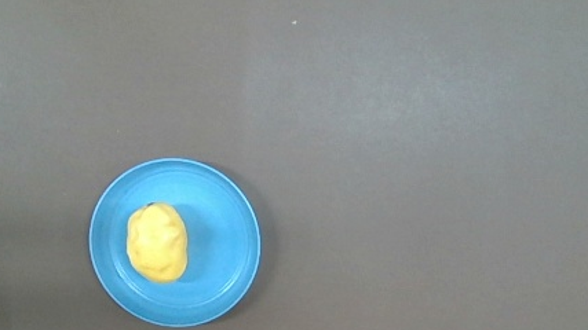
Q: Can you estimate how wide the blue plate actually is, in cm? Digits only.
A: 19.7
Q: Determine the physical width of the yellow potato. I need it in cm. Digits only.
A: 6.5
